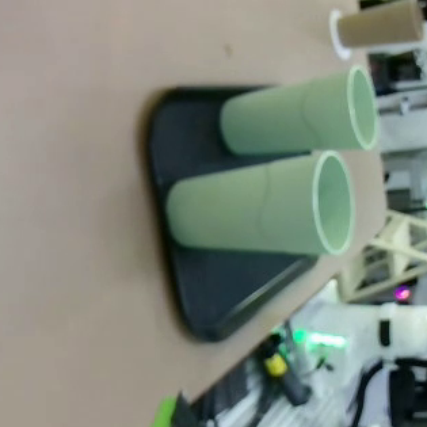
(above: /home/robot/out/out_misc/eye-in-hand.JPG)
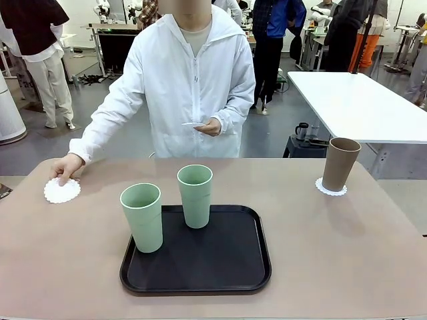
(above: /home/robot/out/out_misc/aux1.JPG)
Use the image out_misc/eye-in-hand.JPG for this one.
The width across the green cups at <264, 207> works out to 7.5 cm.
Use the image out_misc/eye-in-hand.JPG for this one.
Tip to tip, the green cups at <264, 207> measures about 17.7 cm.
